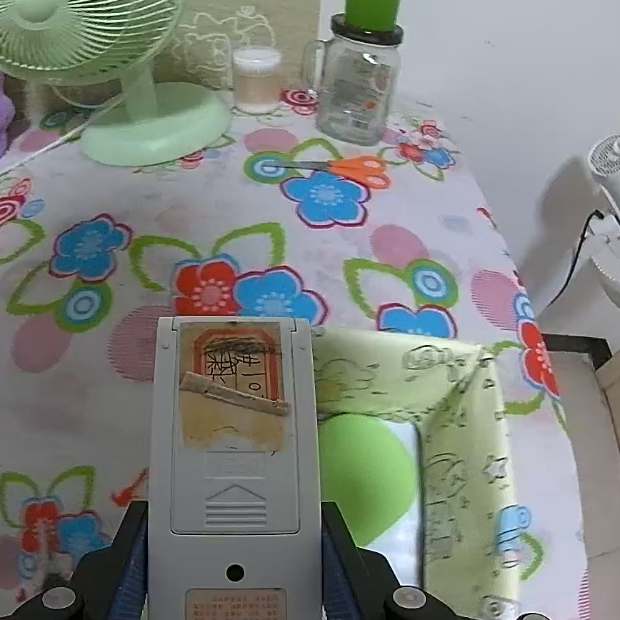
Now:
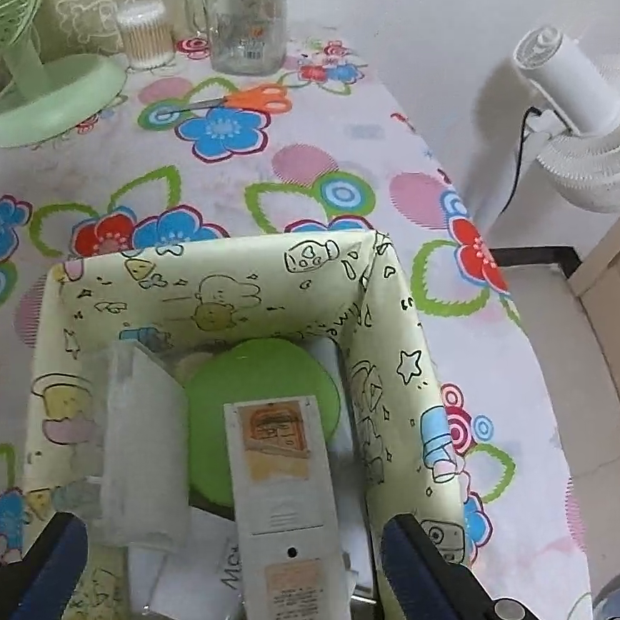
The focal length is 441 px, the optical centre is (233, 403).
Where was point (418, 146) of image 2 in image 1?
[498, 244]
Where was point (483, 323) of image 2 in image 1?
[535, 423]
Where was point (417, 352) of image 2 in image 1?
[504, 458]
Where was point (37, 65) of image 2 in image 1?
[149, 86]
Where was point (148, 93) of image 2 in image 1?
[254, 141]
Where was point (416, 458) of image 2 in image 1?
[488, 544]
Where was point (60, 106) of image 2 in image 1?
[167, 135]
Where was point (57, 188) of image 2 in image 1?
[159, 220]
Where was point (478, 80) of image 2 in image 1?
[549, 173]
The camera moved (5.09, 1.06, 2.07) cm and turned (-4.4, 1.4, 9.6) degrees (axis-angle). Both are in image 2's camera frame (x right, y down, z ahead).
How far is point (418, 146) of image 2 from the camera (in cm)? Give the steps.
Same point in image 1: (498, 244)
Lens distortion: too large to triangulate
Estimated depth ≈ 32.2 cm
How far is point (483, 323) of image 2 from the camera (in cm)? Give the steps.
Same point in image 1: (535, 423)
Lens distortion: too large to triangulate
Estimated depth ≈ 26.3 cm
